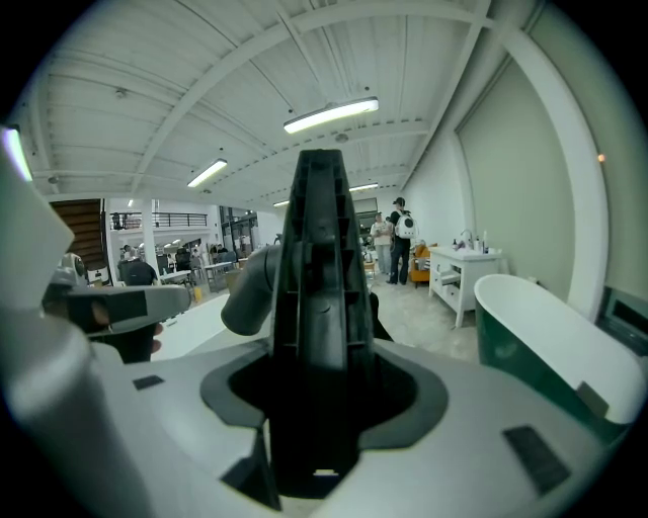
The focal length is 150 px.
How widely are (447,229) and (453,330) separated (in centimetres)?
188.5

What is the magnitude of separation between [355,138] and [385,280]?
2914mm

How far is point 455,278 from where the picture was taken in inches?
50.58

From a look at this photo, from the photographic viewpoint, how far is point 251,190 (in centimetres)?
415.2

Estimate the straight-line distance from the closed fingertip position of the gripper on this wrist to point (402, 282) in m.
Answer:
3.228

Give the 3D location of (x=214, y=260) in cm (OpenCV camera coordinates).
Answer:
(-371.3, -1.5, 445.1)

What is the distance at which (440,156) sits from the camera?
1978 millimetres

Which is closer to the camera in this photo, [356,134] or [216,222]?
[356,134]

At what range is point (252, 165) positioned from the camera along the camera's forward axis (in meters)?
2.796

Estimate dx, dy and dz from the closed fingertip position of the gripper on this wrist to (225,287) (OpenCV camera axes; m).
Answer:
(-3.011, 0.760, 3.993)

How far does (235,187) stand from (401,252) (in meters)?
4.515

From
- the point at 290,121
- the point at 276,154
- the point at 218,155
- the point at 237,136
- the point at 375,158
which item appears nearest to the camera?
the point at 290,121

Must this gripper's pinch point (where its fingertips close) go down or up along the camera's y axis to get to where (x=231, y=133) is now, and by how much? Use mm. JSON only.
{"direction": "up", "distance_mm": 1988}

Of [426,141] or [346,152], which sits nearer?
[426,141]

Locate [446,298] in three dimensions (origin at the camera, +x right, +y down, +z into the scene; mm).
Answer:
(1492, 471, 1575)

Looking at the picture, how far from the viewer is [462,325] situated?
1.272m

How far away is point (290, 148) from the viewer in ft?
8.118

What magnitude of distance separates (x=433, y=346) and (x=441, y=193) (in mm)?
2584

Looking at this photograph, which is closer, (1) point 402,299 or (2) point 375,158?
(1) point 402,299

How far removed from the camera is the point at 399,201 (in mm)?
2841

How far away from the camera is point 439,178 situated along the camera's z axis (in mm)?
2227

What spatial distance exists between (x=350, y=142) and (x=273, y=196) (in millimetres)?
3237

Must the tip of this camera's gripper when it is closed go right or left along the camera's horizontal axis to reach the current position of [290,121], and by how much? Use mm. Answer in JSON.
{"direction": "left", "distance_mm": 427}

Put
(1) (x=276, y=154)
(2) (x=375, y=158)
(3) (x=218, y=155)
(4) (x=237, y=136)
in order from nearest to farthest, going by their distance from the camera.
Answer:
(4) (x=237, y=136) < (3) (x=218, y=155) < (1) (x=276, y=154) < (2) (x=375, y=158)

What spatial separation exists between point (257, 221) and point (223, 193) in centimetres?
134.7

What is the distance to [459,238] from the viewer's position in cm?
175.4

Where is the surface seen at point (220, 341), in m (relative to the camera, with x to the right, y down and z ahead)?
(-0.676, 0.519, 0.802)
